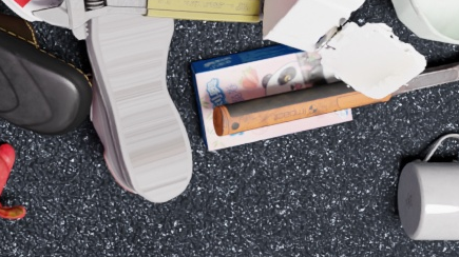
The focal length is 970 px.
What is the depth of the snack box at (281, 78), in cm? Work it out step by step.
Endpoints: (204, 143), (351, 110)
Actual size ≈ 15.2 cm
Apparent size = sqrt((351 - 204)^2 + (143 - 110)^2) = 151 px
Depth = focal length * actual size / apparent size = 970 * 15.2 / 151 = 97.6 cm
